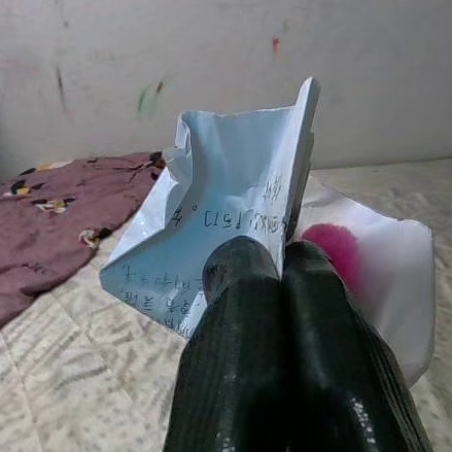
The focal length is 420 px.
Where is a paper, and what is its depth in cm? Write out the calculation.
Position in the image: (232, 180)
Endpoints: (163, 323), (274, 109)
Span in pixels = √((274 - 163)² + (323 - 109)²) = 241 px
Real span ≈ 7.4 cm
Depth = focal length · real span / span in pixels = 420 · 7.4 / 241 = 12.9 cm
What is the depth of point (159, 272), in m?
0.134
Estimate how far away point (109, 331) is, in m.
0.604
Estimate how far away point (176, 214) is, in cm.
13.4
